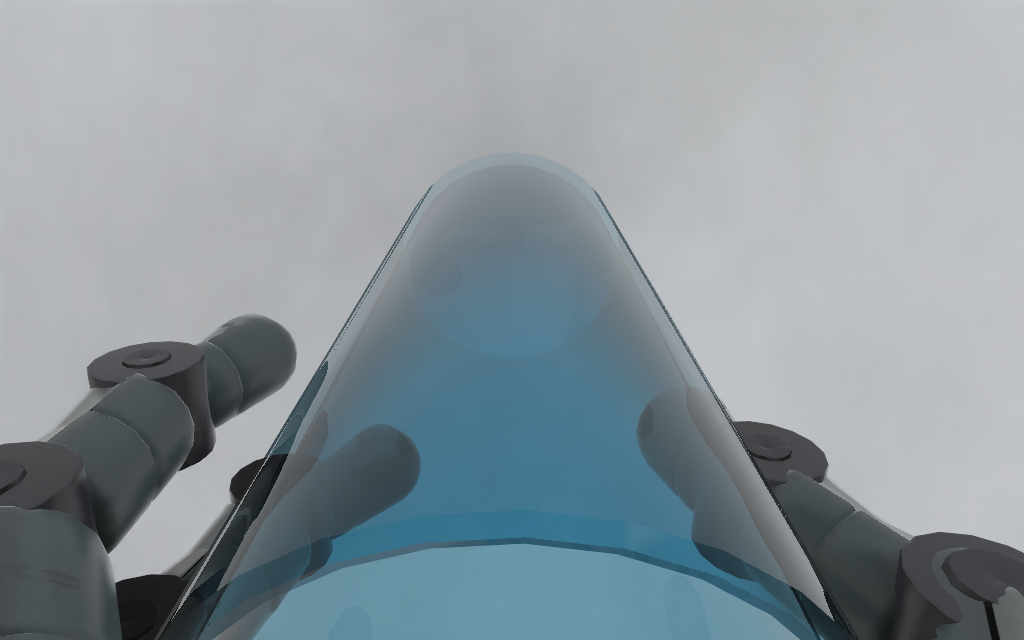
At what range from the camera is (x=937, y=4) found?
0.204m

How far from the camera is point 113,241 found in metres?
0.240

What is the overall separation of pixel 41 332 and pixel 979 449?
373 mm

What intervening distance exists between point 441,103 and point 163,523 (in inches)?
8.53

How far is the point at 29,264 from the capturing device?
245 millimetres

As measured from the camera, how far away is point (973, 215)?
22.6 centimetres

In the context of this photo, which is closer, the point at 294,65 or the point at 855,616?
the point at 855,616

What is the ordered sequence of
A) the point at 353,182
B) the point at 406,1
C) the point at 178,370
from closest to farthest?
the point at 178,370 < the point at 406,1 < the point at 353,182

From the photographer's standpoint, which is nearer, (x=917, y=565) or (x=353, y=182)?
(x=917, y=565)

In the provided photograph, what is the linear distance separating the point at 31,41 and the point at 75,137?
0.032 metres

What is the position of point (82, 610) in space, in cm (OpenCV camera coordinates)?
(-3.7, 2.5, 5.6)

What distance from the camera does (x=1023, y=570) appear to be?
75 millimetres

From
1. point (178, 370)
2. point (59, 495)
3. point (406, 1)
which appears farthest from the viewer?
point (406, 1)

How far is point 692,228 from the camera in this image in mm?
231

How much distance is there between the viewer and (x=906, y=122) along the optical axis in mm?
217

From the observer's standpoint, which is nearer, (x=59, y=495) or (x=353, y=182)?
(x=59, y=495)

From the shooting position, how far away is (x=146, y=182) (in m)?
0.232

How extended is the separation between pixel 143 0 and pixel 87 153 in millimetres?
57

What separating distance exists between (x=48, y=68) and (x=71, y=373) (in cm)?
11.5

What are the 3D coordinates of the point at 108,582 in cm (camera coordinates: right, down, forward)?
(-4.0, 2.6, 6.4)

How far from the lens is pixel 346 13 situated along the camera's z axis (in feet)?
0.692

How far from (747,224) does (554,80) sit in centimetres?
8.4

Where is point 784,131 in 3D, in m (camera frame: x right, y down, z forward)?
(0.092, -0.064, 0.219)
